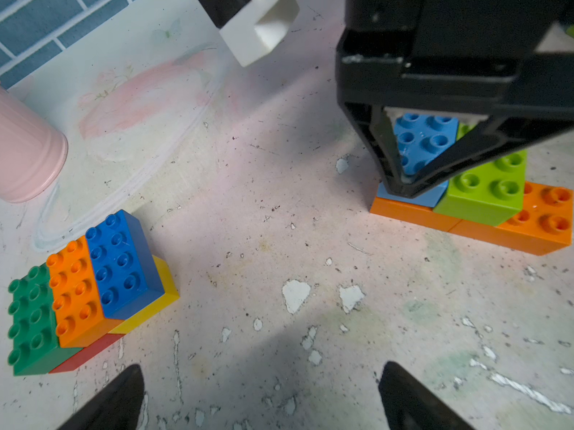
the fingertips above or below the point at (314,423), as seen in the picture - Above.
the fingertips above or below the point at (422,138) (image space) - Below.
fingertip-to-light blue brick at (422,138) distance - 13.5 centimeters.
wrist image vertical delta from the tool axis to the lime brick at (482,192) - Up: 4.8 centimeters.
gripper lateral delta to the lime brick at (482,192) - Right: 11.0 centimeters.
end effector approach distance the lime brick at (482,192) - 5.4 centimeters.
